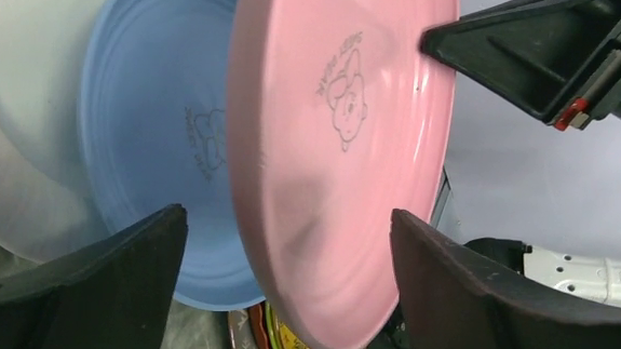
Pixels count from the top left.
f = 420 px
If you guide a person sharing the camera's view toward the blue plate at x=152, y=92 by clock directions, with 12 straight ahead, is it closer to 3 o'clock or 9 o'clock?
9 o'clock.
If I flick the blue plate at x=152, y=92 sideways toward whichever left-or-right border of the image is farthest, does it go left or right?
Right.
